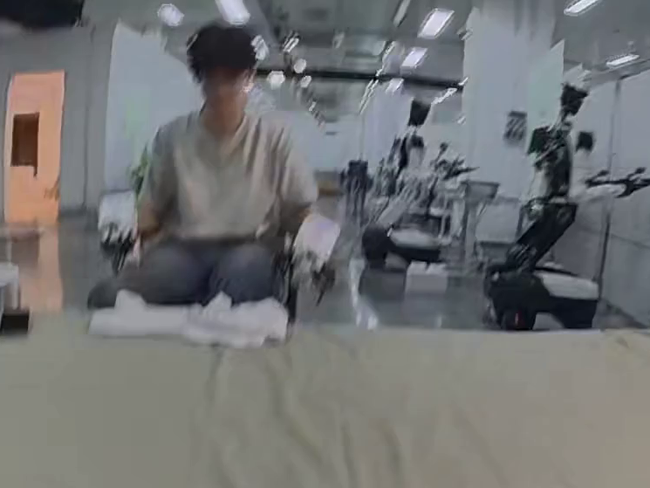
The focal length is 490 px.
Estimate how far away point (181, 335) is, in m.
1.085
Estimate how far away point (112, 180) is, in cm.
633.5
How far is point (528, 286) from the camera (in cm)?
274.3
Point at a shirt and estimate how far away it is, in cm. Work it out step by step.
Pixel: (213, 188)
Endpoints: (145, 177), (312, 174)
Span in the image = √((312 − 145)² + (177 − 174)²) = 167 px
Physical span ≈ 54.1 cm
Distance from the camera = focal length × physical span ÷ span in the image = 490 × 54.1 ÷ 167 = 158.7 cm
